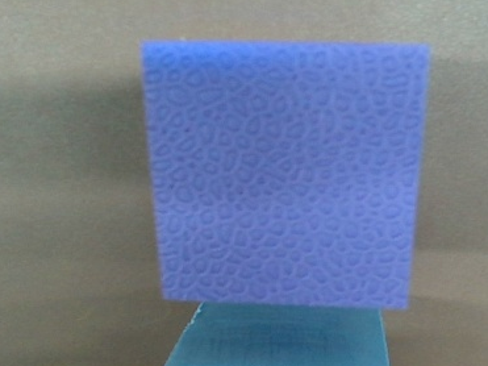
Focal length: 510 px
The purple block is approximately 59mm in width.
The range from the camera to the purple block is 109mm.
